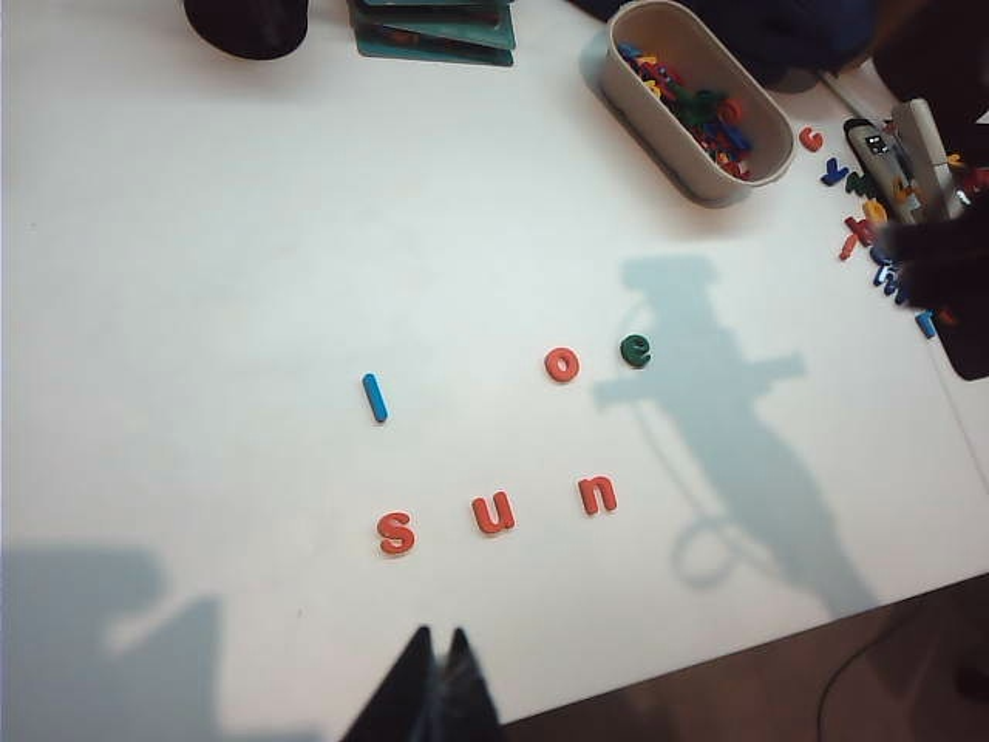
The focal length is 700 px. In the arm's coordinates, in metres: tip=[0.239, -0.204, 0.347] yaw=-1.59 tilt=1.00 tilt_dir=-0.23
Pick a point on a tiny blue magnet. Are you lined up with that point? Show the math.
Tiny blue magnet: pixel (368, 379)
Going straight down, the gripper lands at: (290, 702)
Gap right in the picture ≈ 0.017 m
Gap up in the picture ≈ 0.182 m
Picture right, in the arm's axes = (cos(yaw), sin(yaw)) = (cos(-1.59), sin(-1.59)) = (-0.019, -1.000)
Picture up, in the arm's axes = (-sin(yaw), cos(yaw)) = (1.000, -0.019)
Move = gap right · picture right + gap up · picture up = 0.017 · (-0.019, -1.000) + 0.182 · (1.000, -0.019) = (0.182, -0.020) m
Goal = tip + move = (0.239, -0.204) + (0.182, -0.020) = (0.421, -0.224) m
Distance to move = √(0.182² + (-0.020)²) = 0.183 m
Lined up (within 0.02 m)? 0.183 ≥ 0.02, so no
